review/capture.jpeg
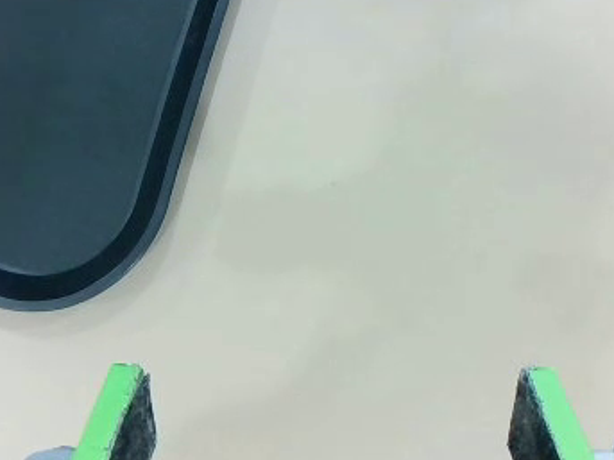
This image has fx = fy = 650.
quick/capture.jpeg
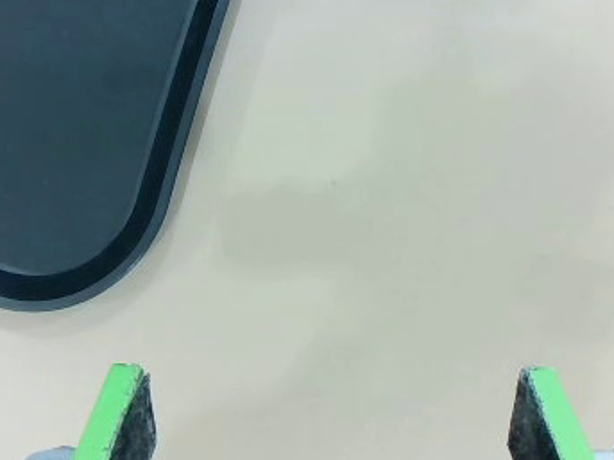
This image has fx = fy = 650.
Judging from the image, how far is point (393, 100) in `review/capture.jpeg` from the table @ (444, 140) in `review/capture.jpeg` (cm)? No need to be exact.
Approx. 3 centimeters.

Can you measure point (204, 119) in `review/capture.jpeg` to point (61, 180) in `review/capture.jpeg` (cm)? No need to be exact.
Approx. 7 centimeters.

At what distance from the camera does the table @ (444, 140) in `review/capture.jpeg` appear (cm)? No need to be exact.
Approx. 31 centimeters.

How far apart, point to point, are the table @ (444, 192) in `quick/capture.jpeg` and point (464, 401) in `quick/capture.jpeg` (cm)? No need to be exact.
Approx. 10 centimeters.

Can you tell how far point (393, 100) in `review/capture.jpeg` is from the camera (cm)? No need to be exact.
Approx. 30 centimeters.

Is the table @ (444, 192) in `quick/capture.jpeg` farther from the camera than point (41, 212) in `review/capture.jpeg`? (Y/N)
Y.

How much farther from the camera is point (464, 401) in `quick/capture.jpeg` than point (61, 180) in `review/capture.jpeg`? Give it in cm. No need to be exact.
4 centimeters.

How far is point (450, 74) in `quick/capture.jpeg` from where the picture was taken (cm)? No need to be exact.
Approx. 31 centimeters.

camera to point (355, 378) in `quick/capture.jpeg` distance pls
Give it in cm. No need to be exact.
Approx. 30 centimeters.

